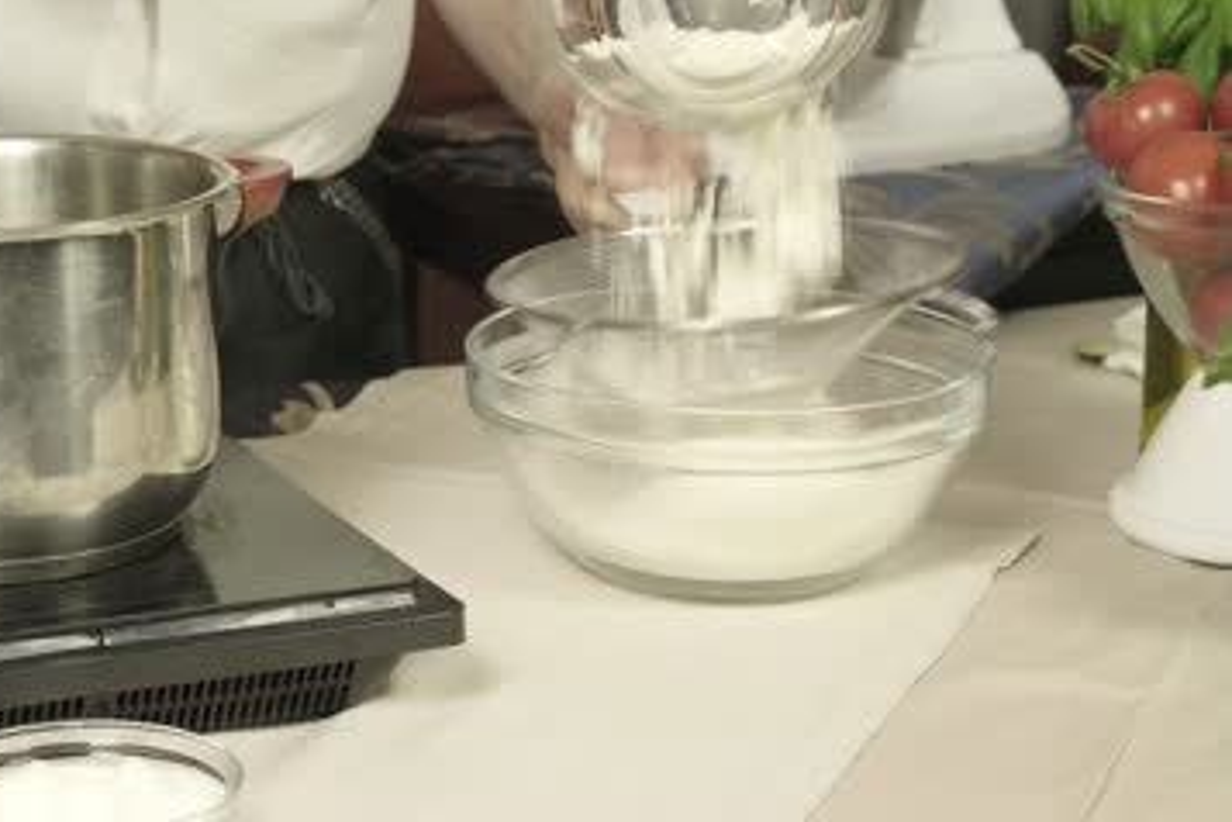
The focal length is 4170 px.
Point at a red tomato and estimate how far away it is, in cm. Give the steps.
Pixel: (1144, 115)
Edges: (1088, 143), (1195, 91)
Span in the image = sqrt((1195 - 1088)^2 + (143 - 91)^2) = 119 px
Real span ≈ 5.9 cm
Distance from the camera = focal length * real span / span in the image = 4170 * 5.9 / 119 = 206.7 cm
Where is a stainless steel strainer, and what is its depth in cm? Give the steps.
Pixel: (705, 343)
Edges: (502, 305), (954, 278)
Span in the image = sqrt((954 - 502)^2 + (305 - 278)^2) = 453 px
Real span ≈ 21.7 cm
Distance from the camera = focal length * real span / span in the image = 4170 * 21.7 / 453 = 199.8 cm
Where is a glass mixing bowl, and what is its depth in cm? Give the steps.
Pixel: (736, 461)
Edges: (515, 474), (964, 454)
Span in the image = sqrt((964 - 515)^2 + (474 - 454)^2) = 449 px
Real span ≈ 21.3 cm
Distance from the camera = focal length * real span / span in the image = 4170 * 21.3 / 449 = 197.8 cm
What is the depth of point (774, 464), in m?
1.955
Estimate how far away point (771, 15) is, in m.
2.044
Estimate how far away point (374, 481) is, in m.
2.184
